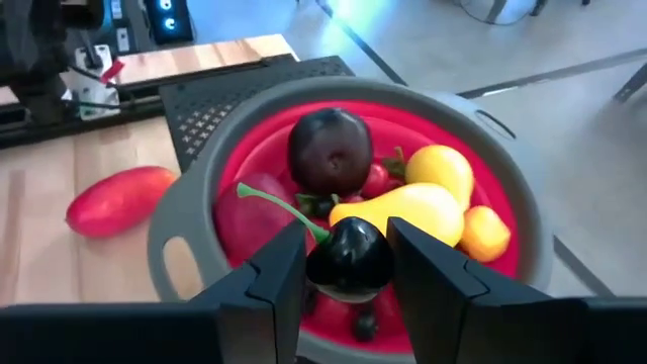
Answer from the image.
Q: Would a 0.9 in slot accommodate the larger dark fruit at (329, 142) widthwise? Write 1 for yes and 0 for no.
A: 0
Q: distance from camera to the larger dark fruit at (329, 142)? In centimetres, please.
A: 19 cm or so.
